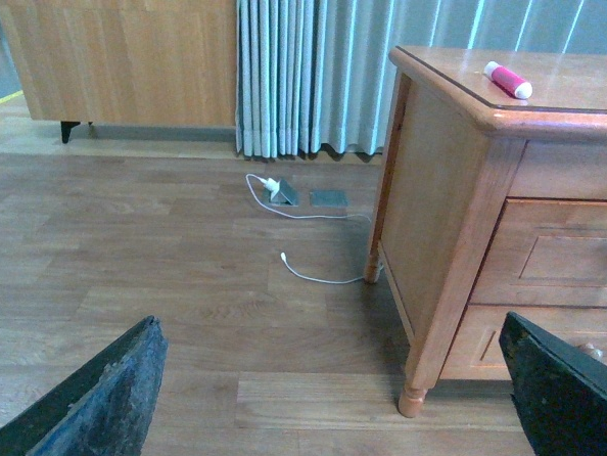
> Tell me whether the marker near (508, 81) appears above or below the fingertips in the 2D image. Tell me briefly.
In the 2D image, the marker near (508, 81) is above the fingertips.
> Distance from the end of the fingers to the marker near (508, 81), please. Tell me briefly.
Distance is 0.432 metres.
